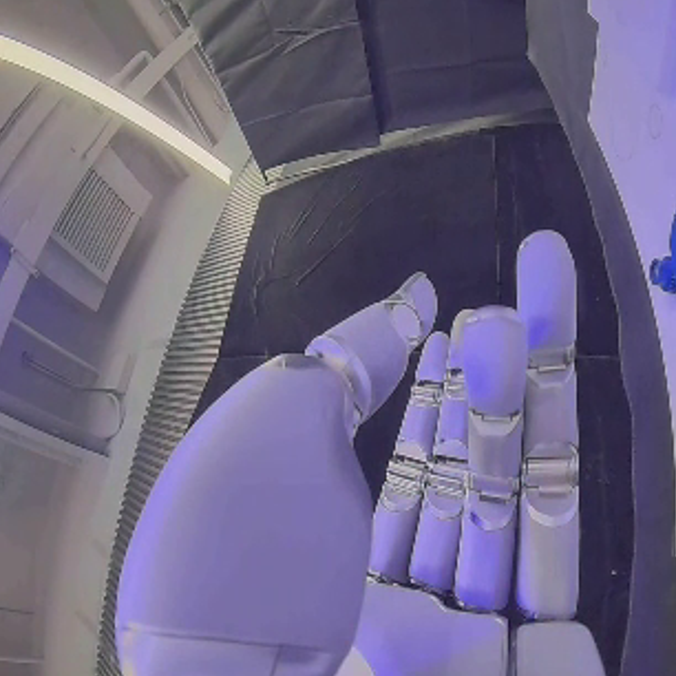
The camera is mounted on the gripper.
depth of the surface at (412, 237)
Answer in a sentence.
From the viewpoint of this photo, the surface at (412, 237) is 36.1 inches away.
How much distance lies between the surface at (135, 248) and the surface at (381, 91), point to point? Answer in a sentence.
The surface at (135, 248) and the surface at (381, 91) sit about 65.4 inches from each other.
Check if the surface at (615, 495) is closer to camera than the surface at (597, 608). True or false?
false
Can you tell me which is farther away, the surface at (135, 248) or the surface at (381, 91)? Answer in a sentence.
Of the surface at (135, 248) and the surface at (381, 91), the more distant from the viewpoint is the surface at (135, 248).
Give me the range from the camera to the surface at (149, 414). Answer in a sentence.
Looking through the camera, the surface at (149, 414) is about 48.3 inches away.
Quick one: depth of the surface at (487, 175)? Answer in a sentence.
Relative to the camera, the surface at (487, 175) sits at a depth of 35.0 inches.
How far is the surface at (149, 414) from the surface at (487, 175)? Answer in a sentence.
The estimated distance from the surface at (487, 175) to the surface at (149, 414) is 61.7 inches.
